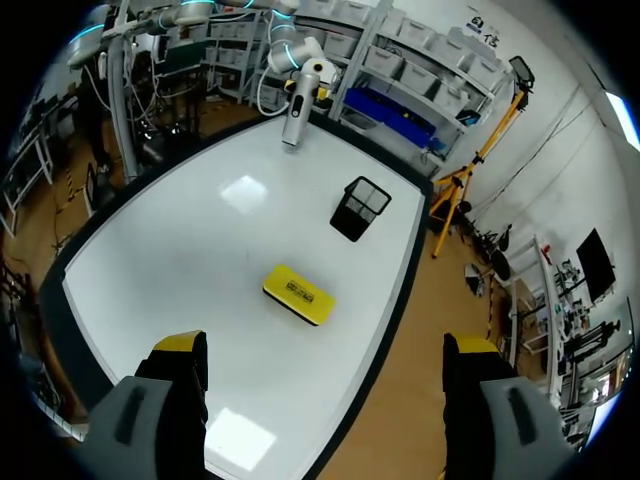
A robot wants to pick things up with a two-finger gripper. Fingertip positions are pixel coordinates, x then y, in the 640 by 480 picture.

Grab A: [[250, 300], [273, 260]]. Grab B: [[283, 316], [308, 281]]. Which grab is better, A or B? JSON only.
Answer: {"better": "B", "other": "slips"}

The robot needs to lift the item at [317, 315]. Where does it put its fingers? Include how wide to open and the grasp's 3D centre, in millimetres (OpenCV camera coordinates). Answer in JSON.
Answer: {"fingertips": [[279, 316], [310, 279]], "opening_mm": 83, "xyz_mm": [-48, 83, 325]}

